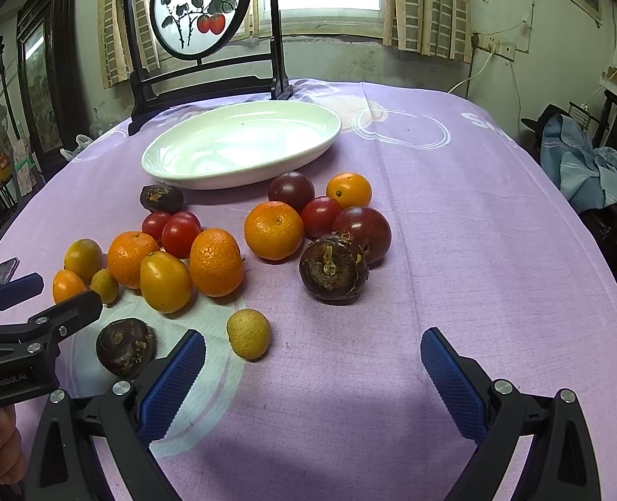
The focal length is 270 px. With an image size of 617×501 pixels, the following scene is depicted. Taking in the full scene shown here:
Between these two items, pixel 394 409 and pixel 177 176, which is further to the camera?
pixel 177 176

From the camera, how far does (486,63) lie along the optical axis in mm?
719

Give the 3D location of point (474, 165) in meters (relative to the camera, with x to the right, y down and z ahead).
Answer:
(0.206, -0.107, 0.276)

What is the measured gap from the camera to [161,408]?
0.217ft

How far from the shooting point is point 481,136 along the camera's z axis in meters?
0.34

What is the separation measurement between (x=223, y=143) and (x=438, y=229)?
0.29 metres

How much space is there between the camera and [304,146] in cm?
31.0

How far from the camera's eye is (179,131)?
0.35 metres

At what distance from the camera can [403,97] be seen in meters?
0.45

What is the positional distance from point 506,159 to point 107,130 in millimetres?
1774

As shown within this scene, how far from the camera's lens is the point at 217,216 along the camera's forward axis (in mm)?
234

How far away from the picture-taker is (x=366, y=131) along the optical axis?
1.107 feet

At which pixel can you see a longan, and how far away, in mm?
[249, 334], 135 mm

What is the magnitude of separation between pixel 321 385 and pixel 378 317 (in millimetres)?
55

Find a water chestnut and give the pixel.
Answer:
(333, 271)

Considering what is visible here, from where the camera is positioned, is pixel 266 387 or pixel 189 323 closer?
pixel 266 387

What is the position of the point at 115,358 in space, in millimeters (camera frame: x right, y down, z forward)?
(-116, 64, 120)

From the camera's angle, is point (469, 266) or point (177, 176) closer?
point (469, 266)

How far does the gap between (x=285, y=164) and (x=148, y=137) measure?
350 millimetres
